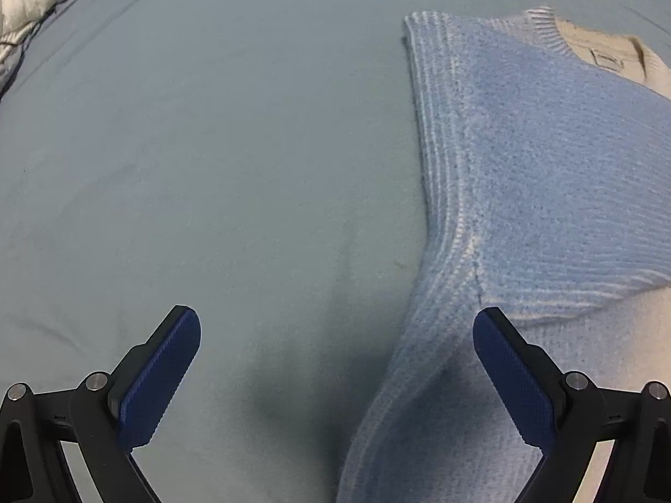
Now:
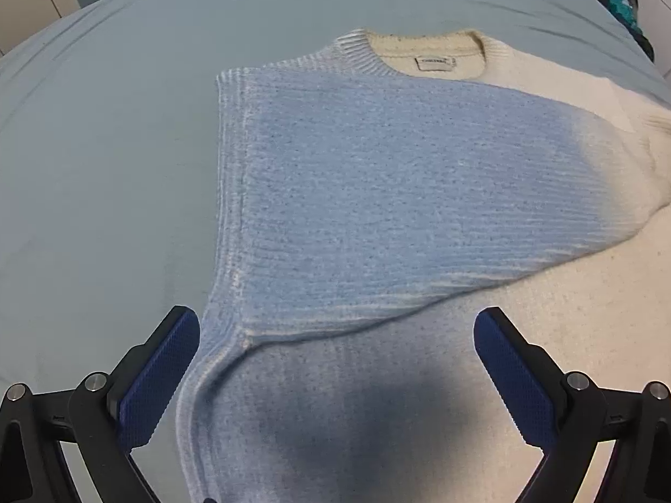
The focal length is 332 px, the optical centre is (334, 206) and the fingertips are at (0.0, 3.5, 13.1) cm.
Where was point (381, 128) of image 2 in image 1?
[578, 111]
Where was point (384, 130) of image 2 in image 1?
[581, 113]
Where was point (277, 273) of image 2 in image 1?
[512, 246]
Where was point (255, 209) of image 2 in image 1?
[485, 168]
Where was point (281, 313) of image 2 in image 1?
[524, 294]
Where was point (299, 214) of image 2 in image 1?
[524, 185]
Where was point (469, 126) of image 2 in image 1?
[643, 127]
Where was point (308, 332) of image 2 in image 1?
[546, 317]
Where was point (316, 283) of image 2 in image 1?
[548, 263]
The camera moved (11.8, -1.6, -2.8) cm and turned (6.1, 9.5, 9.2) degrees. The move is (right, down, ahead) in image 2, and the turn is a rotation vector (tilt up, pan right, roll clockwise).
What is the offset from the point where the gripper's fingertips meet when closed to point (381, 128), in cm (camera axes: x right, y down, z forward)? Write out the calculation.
In image 1: (578, 111)
Lens distortion: too large to triangulate
Depth ≈ 28.4 cm
Right of the camera ≈ 4.1 cm
Down from the camera ≈ -6.9 cm
Offset = (right, down, depth) - fingertips = (4.1, -6.9, 28.4) - (0.0, 3.5, 13.1) = (4.1, -10.4, 15.3) cm
Between the fingers? no
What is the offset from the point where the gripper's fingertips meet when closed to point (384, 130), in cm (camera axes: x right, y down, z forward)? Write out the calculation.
In image 1: (581, 113)
Lens distortion: too large to triangulate
Depth ≈ 28.3 cm
Right of the camera ≈ 4.4 cm
Down from the camera ≈ -6.7 cm
Offset = (right, down, depth) - fingertips = (4.4, -6.7, 28.3) - (0.0, 3.5, 13.1) = (4.4, -10.2, 15.2) cm
Between the fingers? no
